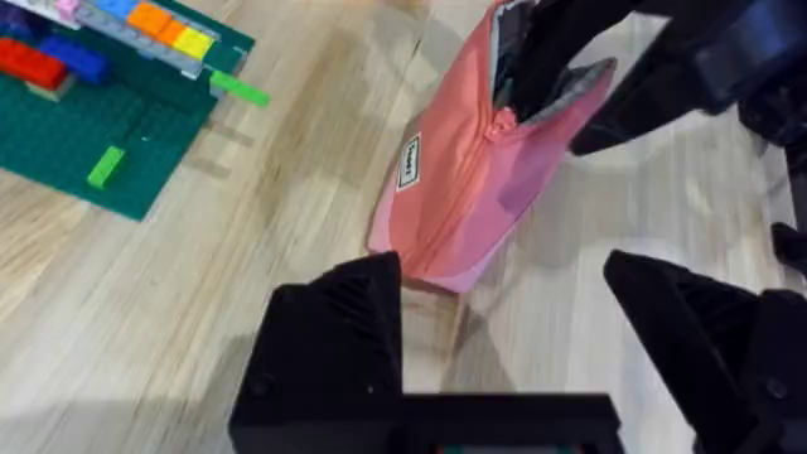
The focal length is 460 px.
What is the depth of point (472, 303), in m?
0.317
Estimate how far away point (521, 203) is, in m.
0.303
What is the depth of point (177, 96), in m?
0.294
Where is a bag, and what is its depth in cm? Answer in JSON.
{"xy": [481, 159], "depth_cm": 24.9}
